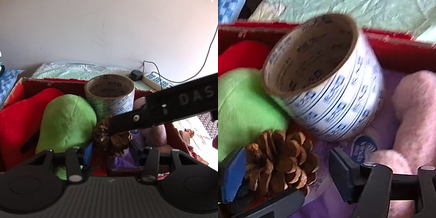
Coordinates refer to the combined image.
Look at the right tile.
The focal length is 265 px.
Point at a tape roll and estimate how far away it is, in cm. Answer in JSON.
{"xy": [323, 84], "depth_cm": 15.3}
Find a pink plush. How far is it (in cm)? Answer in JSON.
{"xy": [419, 111], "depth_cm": 15.2}
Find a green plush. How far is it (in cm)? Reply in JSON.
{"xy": [232, 119], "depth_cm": 18.7}
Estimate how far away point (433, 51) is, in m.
0.175
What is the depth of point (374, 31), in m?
0.204
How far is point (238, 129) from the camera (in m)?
0.187
